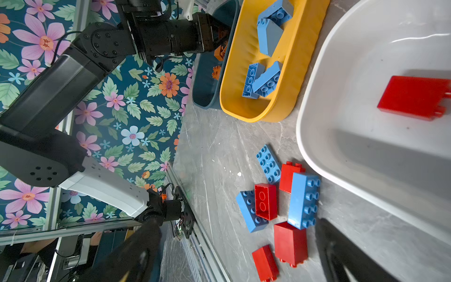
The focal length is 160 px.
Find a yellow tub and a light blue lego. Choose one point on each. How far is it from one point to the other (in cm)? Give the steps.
Yellow tub: pixel (270, 109), depth ≈ 22.1 cm
Light blue lego: pixel (303, 210), depth ≈ 20.0 cm
Gap across the image ≈ 12.9 cm
Depth gap = 22.1 − 20.0 = 2.1 cm
Straight-line distance = √(gap across the image² + depth gap²) = √(12.9² + 2.1²) = 13.1 cm
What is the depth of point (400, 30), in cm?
16.1
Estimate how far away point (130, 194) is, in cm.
43.0
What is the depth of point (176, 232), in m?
0.56
